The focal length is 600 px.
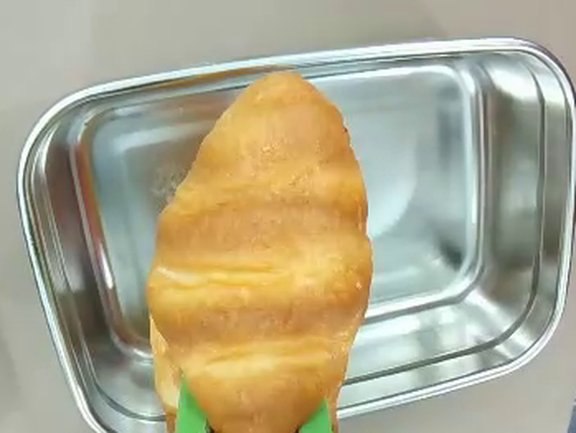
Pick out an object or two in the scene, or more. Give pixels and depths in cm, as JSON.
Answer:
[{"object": "golden croissant", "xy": [261, 261], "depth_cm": 12.0}, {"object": "open steel container", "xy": [448, 210], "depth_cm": 24.9}]

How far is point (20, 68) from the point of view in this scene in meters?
0.197

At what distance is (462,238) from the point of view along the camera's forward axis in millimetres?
255

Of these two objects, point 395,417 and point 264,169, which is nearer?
point 264,169

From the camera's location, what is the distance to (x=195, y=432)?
115mm

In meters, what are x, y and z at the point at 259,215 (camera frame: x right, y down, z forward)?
(-0.006, 0.000, 0.120)

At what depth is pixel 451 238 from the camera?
0.254 metres

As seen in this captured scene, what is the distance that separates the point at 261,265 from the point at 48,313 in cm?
8.6

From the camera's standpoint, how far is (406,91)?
0.228 meters

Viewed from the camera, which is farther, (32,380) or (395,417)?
(395,417)

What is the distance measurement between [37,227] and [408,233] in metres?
0.150

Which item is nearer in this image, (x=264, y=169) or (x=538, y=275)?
(x=264, y=169)

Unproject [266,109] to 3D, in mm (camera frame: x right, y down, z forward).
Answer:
(-4, -22, 124)

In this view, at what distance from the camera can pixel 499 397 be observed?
29.8 centimetres

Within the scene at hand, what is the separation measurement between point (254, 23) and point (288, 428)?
0.148 meters

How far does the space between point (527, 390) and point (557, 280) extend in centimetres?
11.3

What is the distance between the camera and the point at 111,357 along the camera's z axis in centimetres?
22.6

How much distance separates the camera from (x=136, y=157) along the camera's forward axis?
0.215m
